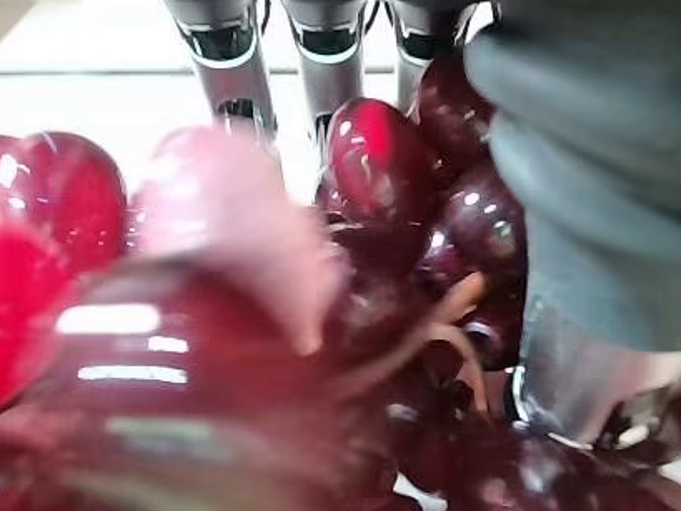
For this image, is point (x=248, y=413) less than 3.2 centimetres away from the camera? no
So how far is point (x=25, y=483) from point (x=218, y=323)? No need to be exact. around 3 centimetres
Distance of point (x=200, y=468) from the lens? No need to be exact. around 7 centimetres
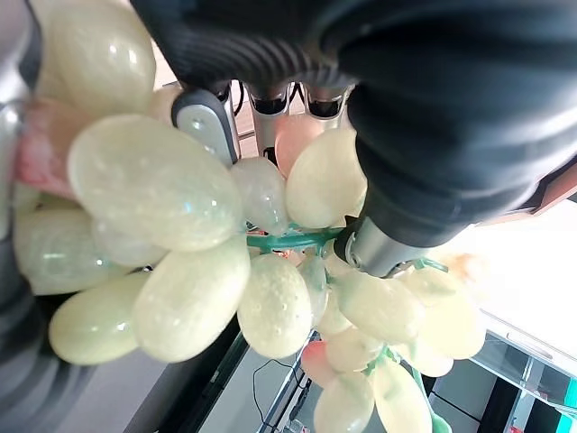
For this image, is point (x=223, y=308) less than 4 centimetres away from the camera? no
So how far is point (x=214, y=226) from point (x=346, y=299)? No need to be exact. around 6 centimetres
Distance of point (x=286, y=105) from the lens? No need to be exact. around 14 centimetres
